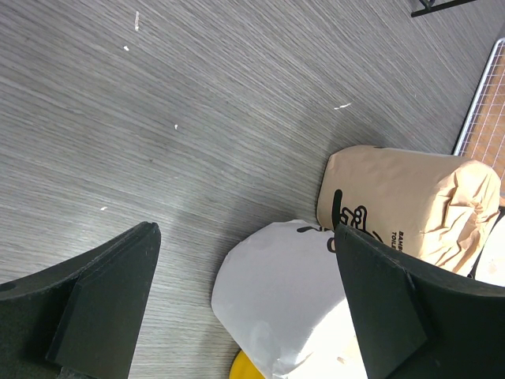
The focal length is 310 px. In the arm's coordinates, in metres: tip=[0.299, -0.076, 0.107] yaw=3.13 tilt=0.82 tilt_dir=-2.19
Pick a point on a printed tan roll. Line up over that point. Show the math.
Printed tan roll: pixel (428, 205)
Spot straight below the gripper: (181, 190)
Gap right in the picture: about 0.134 m
Gap up in the picture: about -0.004 m
Picture right, in the arm's axes = (cos(yaw), sin(yaw)) = (cos(3.13), sin(3.13)) = (-1.000, 0.012)
Picture up, in the arm's axes = (-sin(yaw), cos(yaw)) = (-0.012, -1.000)
Move = gap right * picture right + gap up * picture up = 0.134 * (-1.000, 0.012) + (-0.004) * (-0.012, -1.000) = (-0.134, 0.006) m
Goal = tip + move = (0.299, -0.076) + (-0.134, 0.006) = (0.165, -0.070) m
Length of the move = sqrt((-0.134)^2 + 0.006^2) = 0.134 m
Lined up before the move (within 0.02 m)? 0.134 >= 0.02, so no
